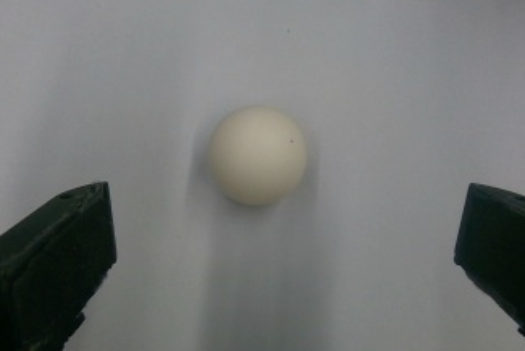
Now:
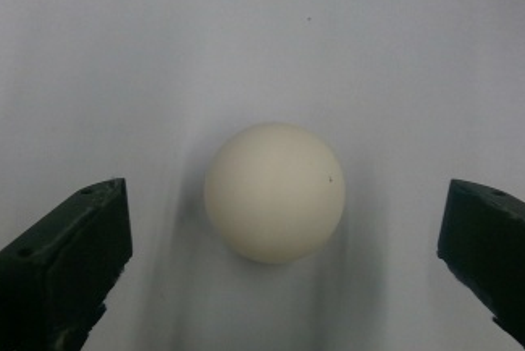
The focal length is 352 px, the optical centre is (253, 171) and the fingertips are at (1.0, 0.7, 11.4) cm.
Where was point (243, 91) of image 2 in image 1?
[235, 85]
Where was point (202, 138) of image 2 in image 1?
[205, 121]
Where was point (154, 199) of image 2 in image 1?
[168, 170]
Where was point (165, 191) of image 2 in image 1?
[177, 163]
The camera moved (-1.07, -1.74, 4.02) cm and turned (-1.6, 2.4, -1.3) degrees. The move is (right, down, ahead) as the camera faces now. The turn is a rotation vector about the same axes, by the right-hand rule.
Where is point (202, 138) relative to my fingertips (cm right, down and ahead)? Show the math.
Same point in image 1: (205, 121)
Lens distortion: small
Without the rotation = (205, 121) rotated by (1.6, -2.4, 1.3) degrees = (191, 109)
Shift in y = 109 − 138 = -29 px
Pixels from centre = 109 − 171 = -62 px
Depth = (focal length × move down − pixels from centre × move ahead) ÷ shift = (352 × (-1.74) − (-62) × 4.02) ÷ (-29) = (-612.48 − (-249.24)) ÷ (-29) = -363.24 ÷ (-29) = 12.5 cm
Right of the camera = (x − centre x) × depth ÷ focal length = (202 − 253) × 12.5 ÷ 352 = -1.8 cm
Down from the camera = (y − centre y) × depth ÷ focal length = (138 − 171) × 12.5 ÷ 352 = -1.2 cm
Offset = (right, down, depth) − fingertips = (-1.8, -1.2, 12.5) − (1.0, 0.7, 11.4) = (-2.8, -1.9, 1.1) cm
Between the fingers? no
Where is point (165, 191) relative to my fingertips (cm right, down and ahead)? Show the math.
Same point in image 1: (177, 163)
Lens distortion: small
Without the rotation = (177, 163) rotated by (1.6, -2.4, 1.3) degrees = (162, 151)
Shift in y = 151 − 191 = -40 px
Pixels from centre = 151 − 171 = -20 px
Depth = (focal length × move down − pixels from centre × move ahead) ÷ shift = (352 × (-1.74) − (-20) × 4.02) ÷ (-40) = (-612.48 − (-80.4)) ÷ (-40) = -532.08 ÷ (-40) = 13.3 cm
Right of the camera = (x − centre x) × depth ÷ focal length = (165 − 253) × 13.3 ÷ 352 = -3.3 cm
Down from the camera = (y − centre y) × depth ÷ focal length = (191 − 171) × 13.3 ÷ 352 = 0.8 cm
Offset = (right, down, depth) − fingertips = (-3.3, 0.8, 13.3) − (1.0, 0.7, 11.4) = (-4.3, 0.1, 1.9) cm
Between the fingers? no
